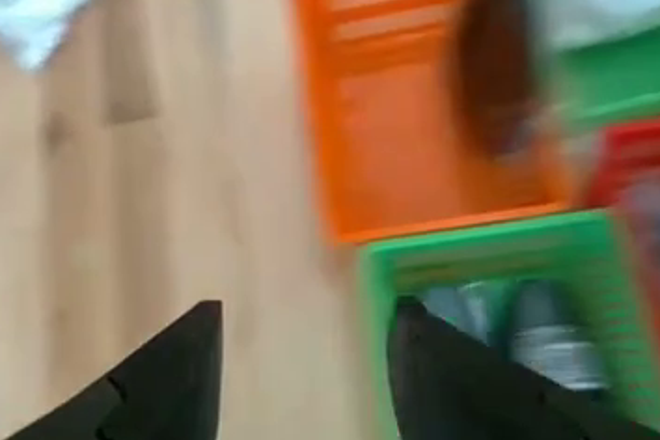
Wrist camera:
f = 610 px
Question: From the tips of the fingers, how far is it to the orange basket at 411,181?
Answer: 25.3 centimeters

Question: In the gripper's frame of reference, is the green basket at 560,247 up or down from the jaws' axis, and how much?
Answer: 5.7 centimeters down

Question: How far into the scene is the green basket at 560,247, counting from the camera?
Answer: 28.9 centimeters

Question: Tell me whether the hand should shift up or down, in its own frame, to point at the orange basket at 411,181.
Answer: Down

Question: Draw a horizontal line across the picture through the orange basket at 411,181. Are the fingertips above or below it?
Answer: Below

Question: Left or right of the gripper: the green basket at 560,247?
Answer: Right

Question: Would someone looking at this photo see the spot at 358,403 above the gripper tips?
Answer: No

